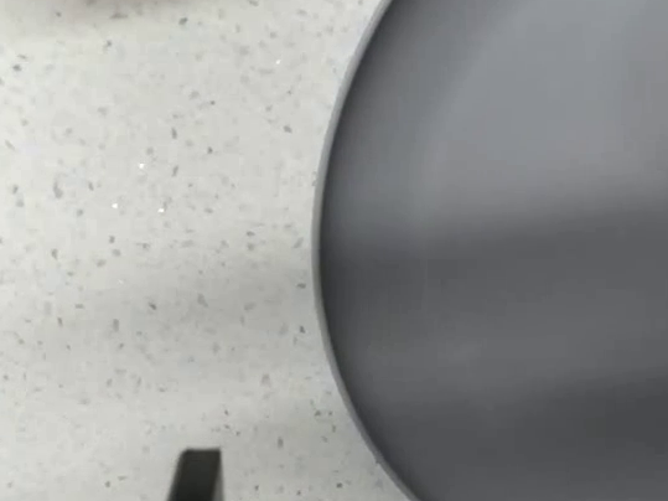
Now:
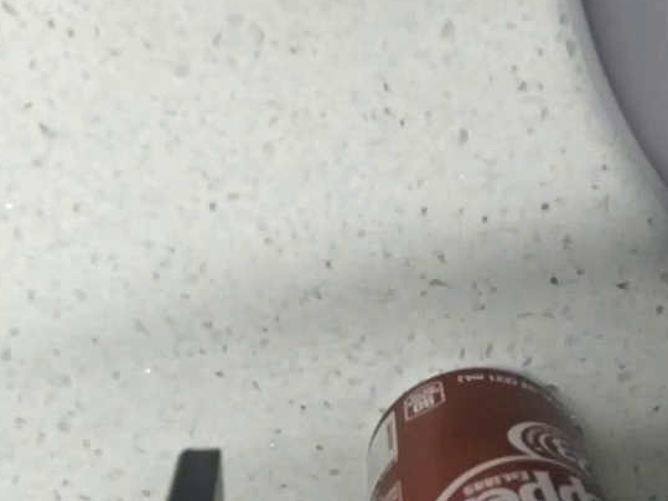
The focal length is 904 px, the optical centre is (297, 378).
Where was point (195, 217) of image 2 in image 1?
[90, 492]
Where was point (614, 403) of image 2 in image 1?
out of view
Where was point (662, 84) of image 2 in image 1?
[399, 424]
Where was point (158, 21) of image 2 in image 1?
[62, 372]
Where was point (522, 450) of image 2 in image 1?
out of view
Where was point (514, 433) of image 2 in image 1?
out of view
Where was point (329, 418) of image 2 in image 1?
out of view
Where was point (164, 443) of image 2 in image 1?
out of view
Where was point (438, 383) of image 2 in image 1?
out of view
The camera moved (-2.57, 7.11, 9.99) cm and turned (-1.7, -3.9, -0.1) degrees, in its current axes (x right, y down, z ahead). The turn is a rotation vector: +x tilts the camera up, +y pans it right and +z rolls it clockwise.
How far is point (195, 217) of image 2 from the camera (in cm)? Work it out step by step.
Same point in image 1: (90, 492)
Lens distortion: small
Without the rotation = (90, 492) rotated by (1.7, 3.9, 0.1) degrees = (154, 463)
Shift in y = 463 - 217 = 246 px
Pixels from centre = 463 - 378 = 85 px
Depth = (focal length × move down - pixels from centre × move ahead) / shift = (904 × 7.11 - 85 × 9.99) / 246 = (6427.44 - 849.15) / 246 = 5578.29 / 246 = 22.7 cm
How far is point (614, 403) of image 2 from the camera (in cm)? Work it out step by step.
Same point in image 1: out of view, so can't triangulate
Depth ≈ 24.2 cm
